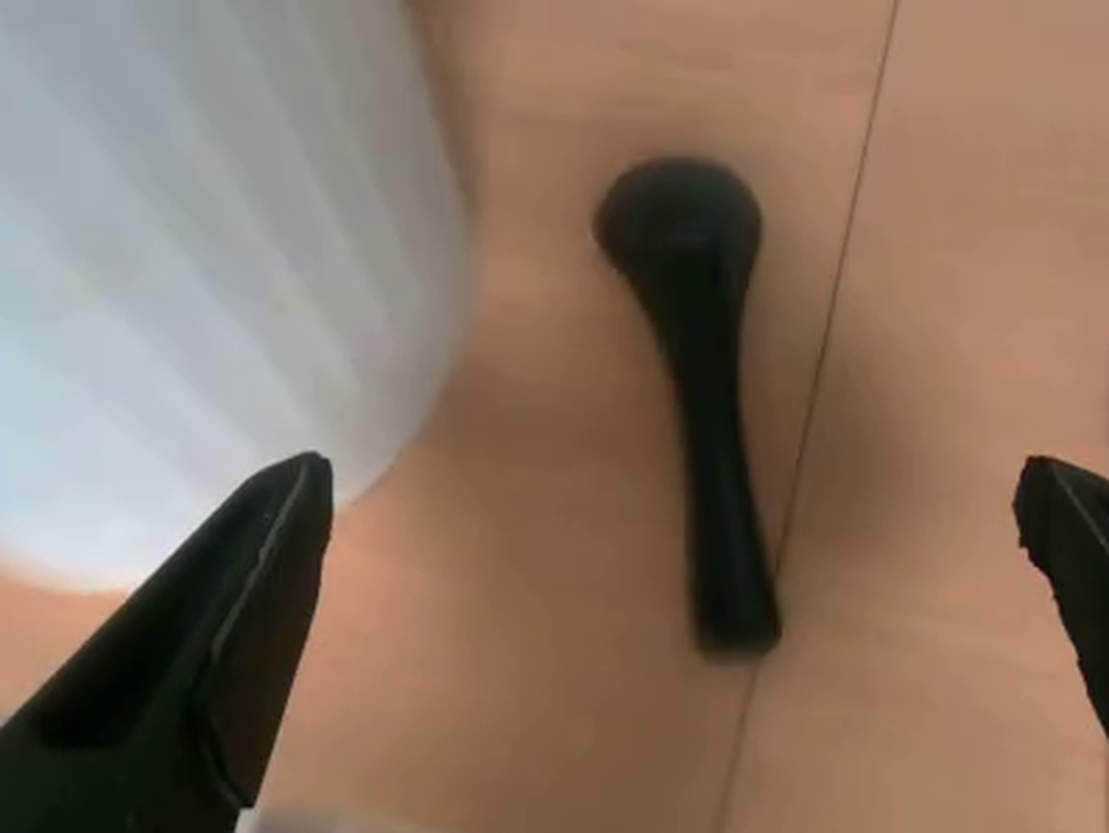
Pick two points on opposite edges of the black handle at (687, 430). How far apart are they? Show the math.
True size ≈ 13.1 cm
Endpoints: (675, 157), (698, 645)
Apparent size = sqrt((698 - 675)^2 + (645 - 157)^2) = 489 px
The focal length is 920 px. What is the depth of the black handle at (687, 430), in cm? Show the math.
Depth = focal length * true size / apparent size = 920 * 13.1 / 489 = 24.6 cm
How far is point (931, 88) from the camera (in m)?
0.27
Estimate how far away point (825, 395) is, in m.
0.24
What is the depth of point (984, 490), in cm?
22.5
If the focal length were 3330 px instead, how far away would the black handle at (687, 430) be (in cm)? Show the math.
Depth = focal length * true size / apparent size = 3330 * 13.1 / 489 = 89.2 cm
